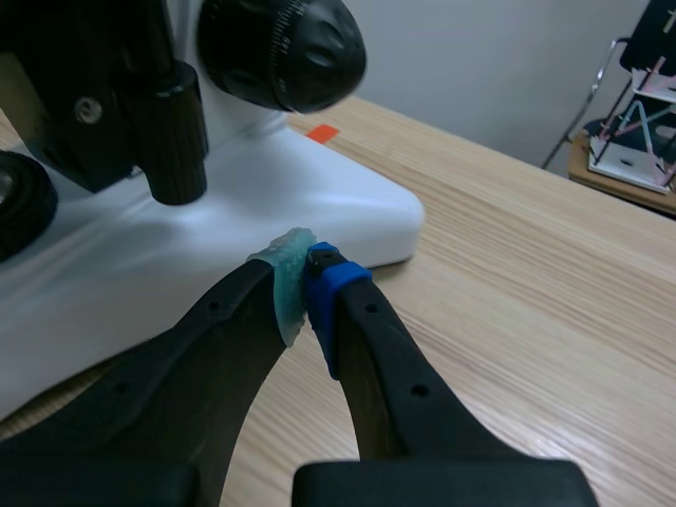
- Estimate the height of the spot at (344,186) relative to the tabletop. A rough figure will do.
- 5 centimeters
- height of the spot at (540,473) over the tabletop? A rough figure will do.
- 14 centimeters
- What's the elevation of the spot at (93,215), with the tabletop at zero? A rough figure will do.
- 7 centimeters
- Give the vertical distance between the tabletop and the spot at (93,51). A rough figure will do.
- 13 centimeters
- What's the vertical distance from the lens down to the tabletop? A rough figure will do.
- 19 centimeters
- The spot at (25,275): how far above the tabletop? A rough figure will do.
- 7 centimeters
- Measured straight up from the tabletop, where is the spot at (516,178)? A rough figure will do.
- 0 centimeters
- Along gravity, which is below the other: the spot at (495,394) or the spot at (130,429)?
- the spot at (495,394)
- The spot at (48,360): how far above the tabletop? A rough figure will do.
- 3 centimeters
